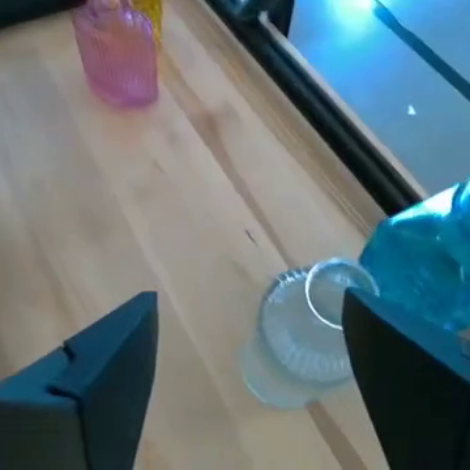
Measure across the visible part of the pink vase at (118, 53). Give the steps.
True size ≈ 6.4 cm
Endpoints: (82, 60), (154, 47)
Apparent size = √((154 − 82)² + (60 − 47)²) = 73 px
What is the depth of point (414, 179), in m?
0.34
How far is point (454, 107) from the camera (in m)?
1.62
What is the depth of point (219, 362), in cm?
27.8
